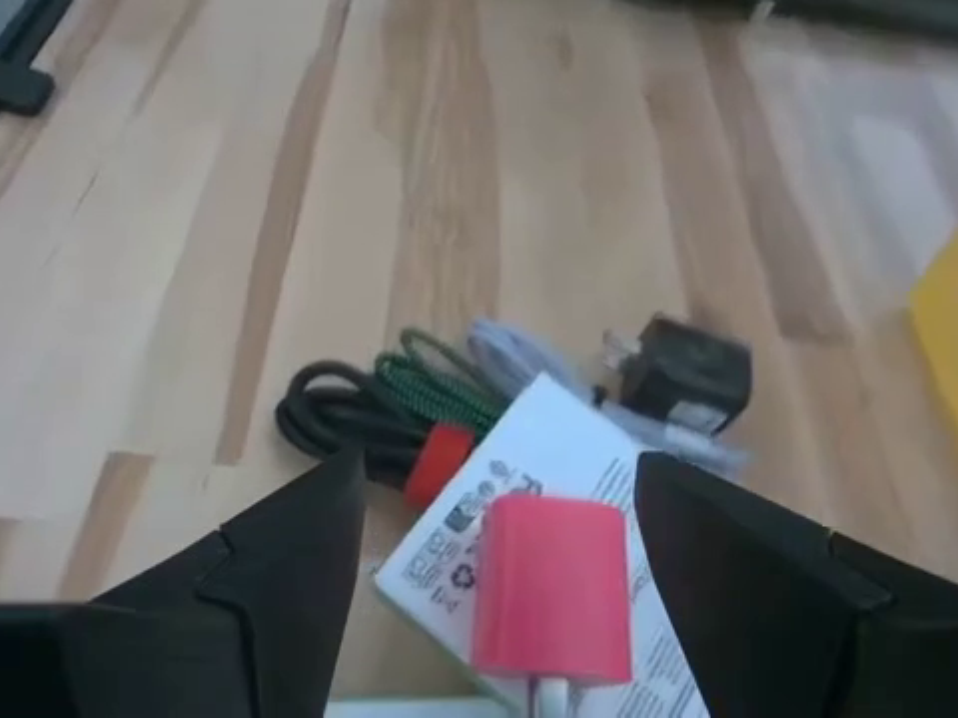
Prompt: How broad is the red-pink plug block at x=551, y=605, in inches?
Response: 1.3 in.

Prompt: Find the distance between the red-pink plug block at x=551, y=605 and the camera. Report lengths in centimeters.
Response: 13.9 cm.

